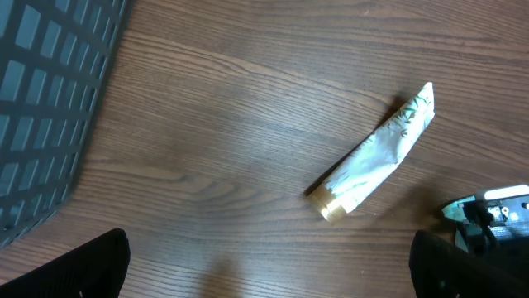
In the pointing direction, the distance still to close between the jaws and the grey plastic basket at <61, 34> is 16.2 cm.
Taken left-right from the claw, the grey plastic basket at <61, 34> is located 16.4 cm to the left.
Viewed through the wrist-mounted camera, the grey plastic basket at <61, 34> is displaced vertically from the gripper's boresight by 6.2 cm up.
